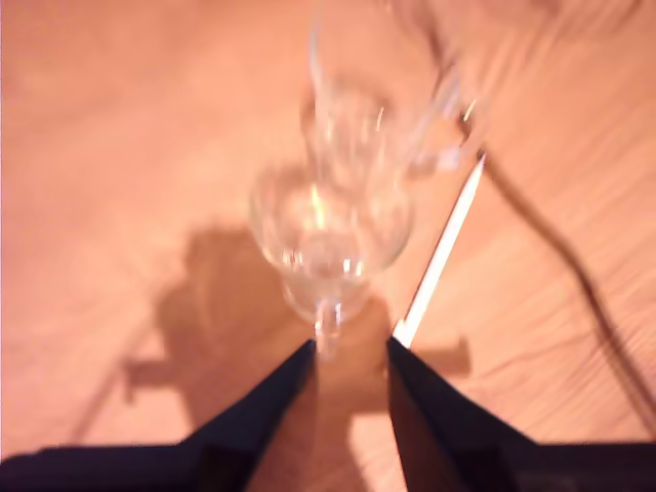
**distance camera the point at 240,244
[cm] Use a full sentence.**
Looking through the camera, the point at 240,244 is about 28.0 cm away.

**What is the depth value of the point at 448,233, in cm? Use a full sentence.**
The point at 448,233 sits 28.3 cm from the camera.

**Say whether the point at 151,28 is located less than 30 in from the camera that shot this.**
yes

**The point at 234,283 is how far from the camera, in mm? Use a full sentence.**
Looking through the camera, the point at 234,283 is about 274 mm away.

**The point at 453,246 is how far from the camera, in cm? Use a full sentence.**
Measured from the camera, the point at 453,246 is 28.6 cm away.

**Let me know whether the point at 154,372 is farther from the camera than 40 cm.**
no

